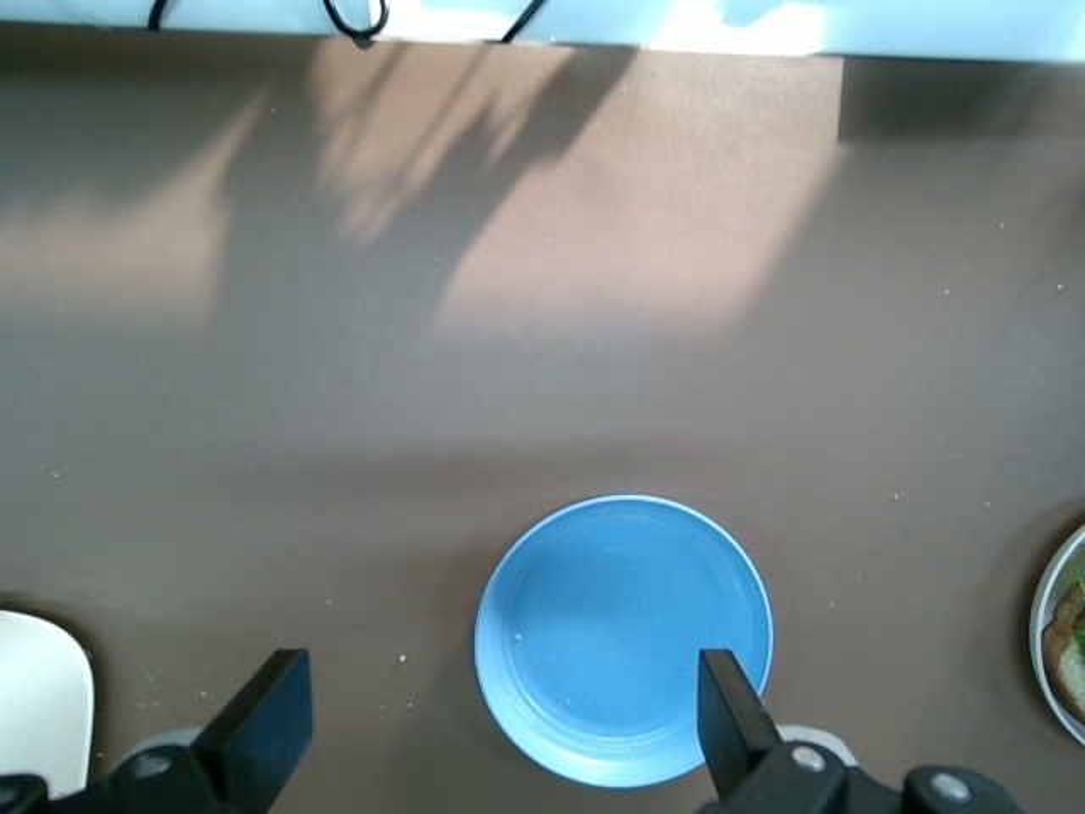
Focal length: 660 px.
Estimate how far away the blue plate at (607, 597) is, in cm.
43.9
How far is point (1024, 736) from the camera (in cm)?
48.3
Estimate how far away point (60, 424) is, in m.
0.43
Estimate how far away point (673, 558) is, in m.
0.45
